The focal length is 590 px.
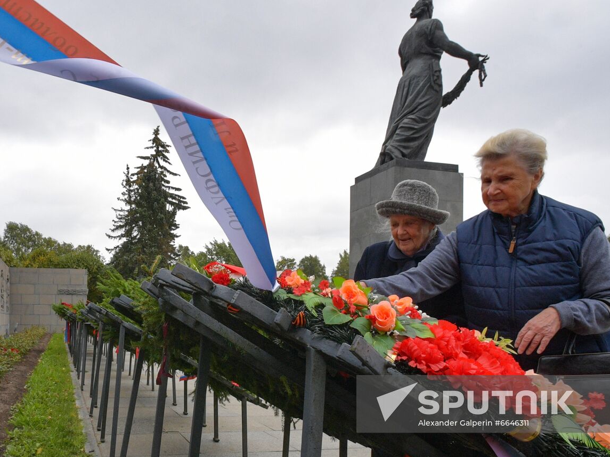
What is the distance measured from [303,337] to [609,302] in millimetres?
1104

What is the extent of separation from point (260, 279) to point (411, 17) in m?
8.89

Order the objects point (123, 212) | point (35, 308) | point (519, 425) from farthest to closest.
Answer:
point (123, 212) → point (35, 308) → point (519, 425)

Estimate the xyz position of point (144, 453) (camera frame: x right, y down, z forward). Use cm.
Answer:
(-133, 187, 498)

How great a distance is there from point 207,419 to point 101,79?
19.1 ft

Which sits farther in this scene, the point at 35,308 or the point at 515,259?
the point at 35,308

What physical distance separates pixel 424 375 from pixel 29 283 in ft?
94.5

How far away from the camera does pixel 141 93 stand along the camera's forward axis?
132 centimetres

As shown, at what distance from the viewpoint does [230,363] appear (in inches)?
90.8

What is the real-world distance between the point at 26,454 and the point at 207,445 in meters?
1.48

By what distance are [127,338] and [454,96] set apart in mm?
6592

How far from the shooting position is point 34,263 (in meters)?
39.4

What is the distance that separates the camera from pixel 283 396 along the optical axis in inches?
81.7

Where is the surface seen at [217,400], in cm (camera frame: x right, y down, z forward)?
(-72, 142, 492)

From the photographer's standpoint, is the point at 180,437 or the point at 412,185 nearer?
the point at 412,185

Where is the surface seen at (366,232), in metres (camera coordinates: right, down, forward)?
(0.92, 0.06, 8.88)

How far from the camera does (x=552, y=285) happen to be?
1.97 meters

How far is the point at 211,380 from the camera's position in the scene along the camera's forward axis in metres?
3.36

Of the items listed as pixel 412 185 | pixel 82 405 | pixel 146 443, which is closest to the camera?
pixel 412 185

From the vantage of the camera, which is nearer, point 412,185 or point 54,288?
point 412,185

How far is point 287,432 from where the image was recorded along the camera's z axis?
3.77 metres

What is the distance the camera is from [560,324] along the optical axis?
183cm

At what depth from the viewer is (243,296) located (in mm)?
1429
